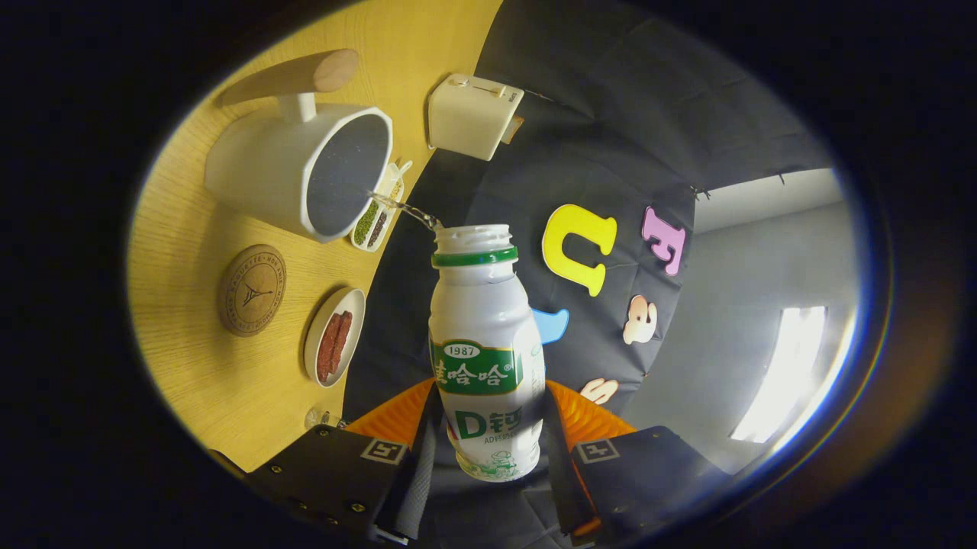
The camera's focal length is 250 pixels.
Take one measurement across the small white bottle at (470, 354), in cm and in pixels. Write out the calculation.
Actual size ~ 5.2 cm
Edge pixels: (431, 360), (542, 345)
Size in the image = sqrt((542 - 431)**2 + (360 - 345)**2) = 112 px
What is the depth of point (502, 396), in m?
0.10
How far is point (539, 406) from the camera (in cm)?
11.7
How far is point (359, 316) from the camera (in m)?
0.43
